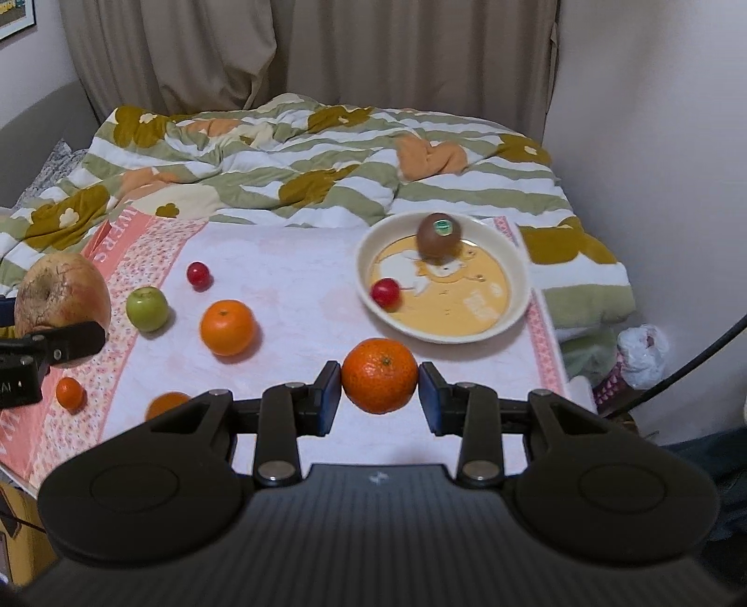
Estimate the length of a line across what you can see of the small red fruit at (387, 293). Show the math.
Actual size ≈ 3.1 cm
Edges: (376, 282), (397, 303)
Size in pixels = √((397 − 376)² + (303 − 282)²) = 30 px
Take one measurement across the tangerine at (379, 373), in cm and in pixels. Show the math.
Actual size ≈ 3.2 cm
Edges: (379, 338), (379, 414)
Size in pixels = 414 − 338 = 76 px
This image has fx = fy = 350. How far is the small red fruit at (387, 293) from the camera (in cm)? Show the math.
Distance from the camera = focal length × actual size / size in pixels = 350 × 3.1 / 30 = 36.2 cm
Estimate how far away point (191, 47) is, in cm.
100.1
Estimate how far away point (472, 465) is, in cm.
5.9
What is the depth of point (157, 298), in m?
0.330
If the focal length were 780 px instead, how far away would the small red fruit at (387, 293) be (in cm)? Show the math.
Distance from the camera = focal length × actual size / size in pixels = 780 × 3.1 / 30 = 80.6 cm
